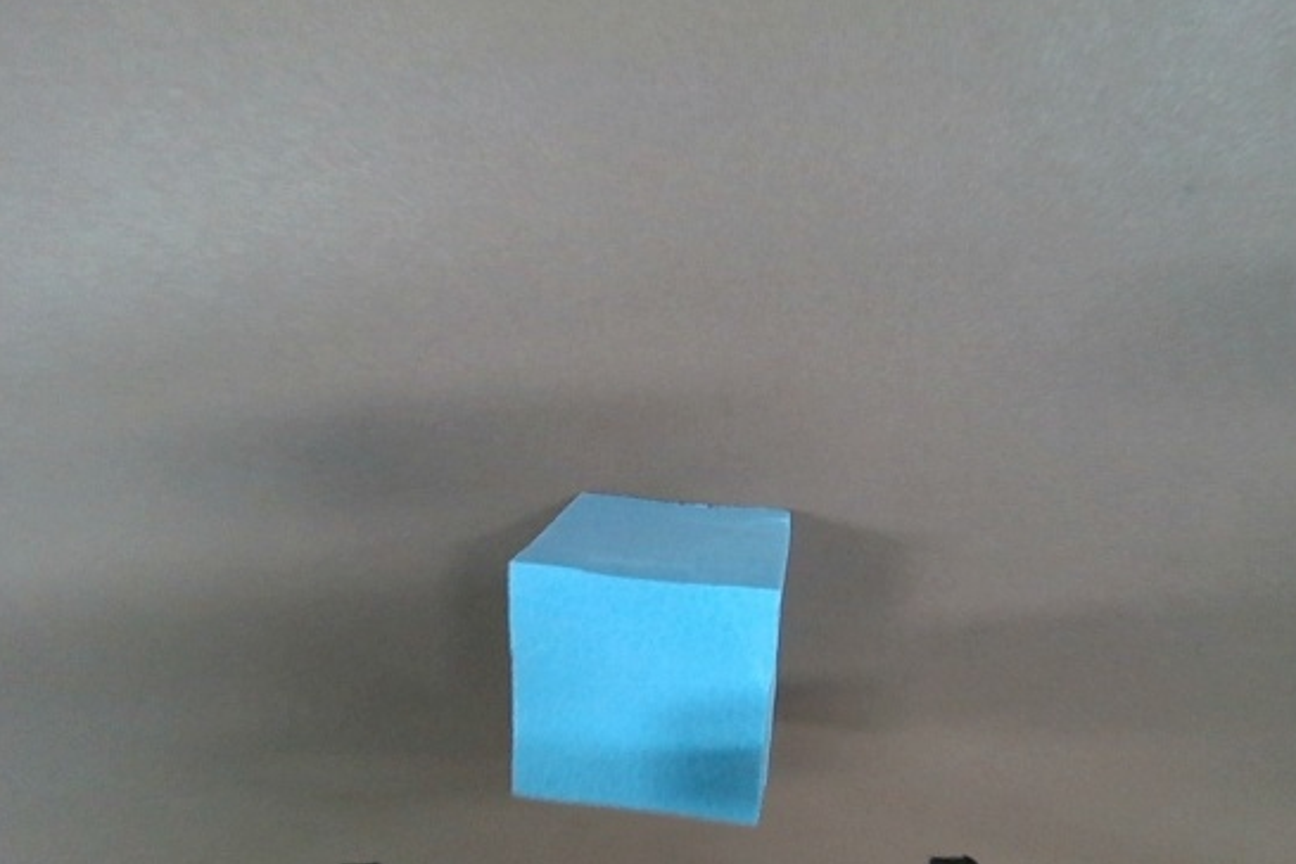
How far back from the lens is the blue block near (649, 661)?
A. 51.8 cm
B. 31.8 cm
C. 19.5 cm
C
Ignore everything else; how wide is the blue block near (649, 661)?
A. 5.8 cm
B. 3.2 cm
A
